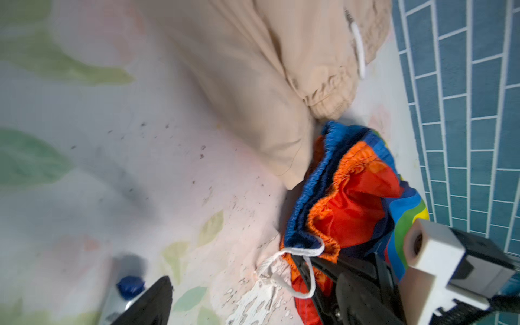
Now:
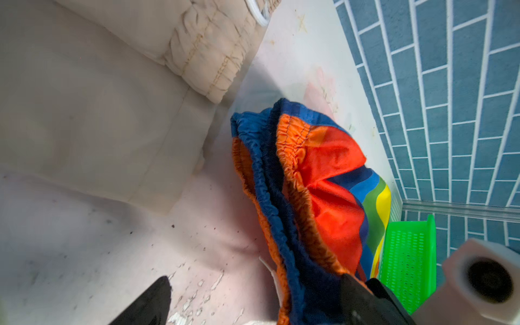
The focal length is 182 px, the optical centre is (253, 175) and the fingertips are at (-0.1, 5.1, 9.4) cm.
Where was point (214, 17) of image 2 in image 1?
[344, 78]
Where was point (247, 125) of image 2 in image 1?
[334, 135]
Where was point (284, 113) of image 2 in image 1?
[363, 140]
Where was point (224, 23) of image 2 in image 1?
[348, 81]
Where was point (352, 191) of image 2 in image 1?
[391, 204]
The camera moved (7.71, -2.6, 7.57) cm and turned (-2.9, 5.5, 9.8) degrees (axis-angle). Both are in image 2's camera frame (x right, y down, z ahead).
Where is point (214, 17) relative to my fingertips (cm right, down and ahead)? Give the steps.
Same point in image 1: (344, 78)
Lens distortion: small
Corrected for the turn = (344, 78) rotated by (2.9, -5.5, -9.8) degrees = (307, 57)
Shift in x = 307 − 214 = 93 px
Pixels from centre = 307 − 253 = 54 px
Depth = (focal length × move right − pixels from centre × move ahead) / shift = (182 × 7.71 − 54 × 7.57) / 93 = (1403.22 − 408.78) / 93 = 994.44 / 93 = 10.7 cm
Right of the camera ≈ -2.3 cm
Down from the camera ≈ -8.7 cm
Offset = (right, down, depth) − fingertips = (-2.3, -8.7, 10.7) − (-0.1, 5.1, 9.4) = (-2.2, -13.8, 1.3) cm
Between the fingers? no
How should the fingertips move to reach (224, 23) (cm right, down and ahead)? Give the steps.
Same point in image 1: (348, 81)
Lens distortion: small
Corrected for the turn = (348, 81) rotated by (2.9, -5.5, -9.8) degrees = (312, 60)
Shift in x = 312 − 224 = 88 px
Pixels from centre = 312 − 253 = 59 px
Depth = (focal length × move right − pixels from centre × move ahead) / shift = (182 × 7.71 − 59 × 7.57) / 88 = (1403.22 − 446.63) / 88 = 956.59 / 88 = 10.9 cm
Right of the camera ≈ -1.7 cm
Down from the camera ≈ -8.6 cm
Offset = (right, down, depth) − fingertips = (-1.7, -8.6, 10.9) − (-0.1, 5.1, 9.4) = (-1.6, -13.7, 1.5) cm
Between the fingers? no
